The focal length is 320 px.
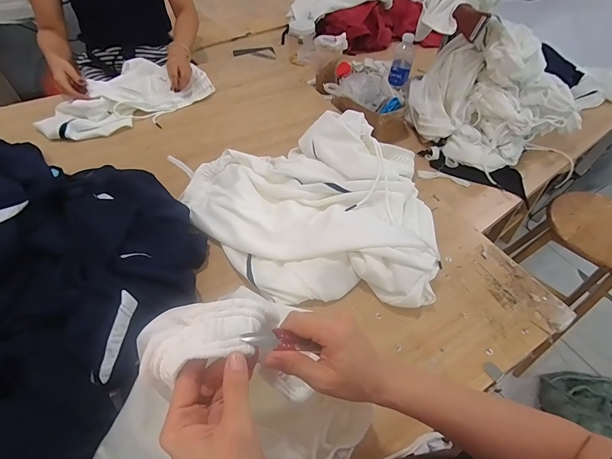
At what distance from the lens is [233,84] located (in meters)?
1.02

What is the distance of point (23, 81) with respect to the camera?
1.87 meters

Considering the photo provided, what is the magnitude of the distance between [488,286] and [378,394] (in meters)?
0.41

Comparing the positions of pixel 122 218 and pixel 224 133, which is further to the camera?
pixel 224 133

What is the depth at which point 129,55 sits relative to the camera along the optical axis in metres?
1.06

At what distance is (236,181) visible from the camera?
68.2cm

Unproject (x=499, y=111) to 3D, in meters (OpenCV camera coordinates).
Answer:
(0.478, -0.291, 0.803)

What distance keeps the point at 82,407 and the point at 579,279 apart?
2.02 m

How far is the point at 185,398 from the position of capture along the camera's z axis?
0.807 ft

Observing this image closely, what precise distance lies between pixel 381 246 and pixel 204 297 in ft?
1.07

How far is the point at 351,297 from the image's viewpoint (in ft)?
1.91

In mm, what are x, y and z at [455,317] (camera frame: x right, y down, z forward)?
(259, 153, 563)

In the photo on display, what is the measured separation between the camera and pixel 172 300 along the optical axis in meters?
0.51

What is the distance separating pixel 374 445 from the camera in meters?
0.45

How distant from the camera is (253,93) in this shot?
0.98 meters

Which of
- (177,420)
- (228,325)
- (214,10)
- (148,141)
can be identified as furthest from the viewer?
(214,10)

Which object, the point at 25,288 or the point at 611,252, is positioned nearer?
the point at 25,288

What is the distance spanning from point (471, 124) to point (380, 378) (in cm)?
80.4

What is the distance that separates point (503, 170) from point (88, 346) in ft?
3.16

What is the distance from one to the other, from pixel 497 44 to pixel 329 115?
1.552ft

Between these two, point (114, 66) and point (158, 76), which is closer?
point (158, 76)

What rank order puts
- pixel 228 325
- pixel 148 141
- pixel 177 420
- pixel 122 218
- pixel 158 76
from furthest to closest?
pixel 158 76 > pixel 148 141 > pixel 122 218 > pixel 228 325 > pixel 177 420

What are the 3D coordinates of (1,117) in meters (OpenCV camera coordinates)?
(-0.776, -0.286, 0.827)
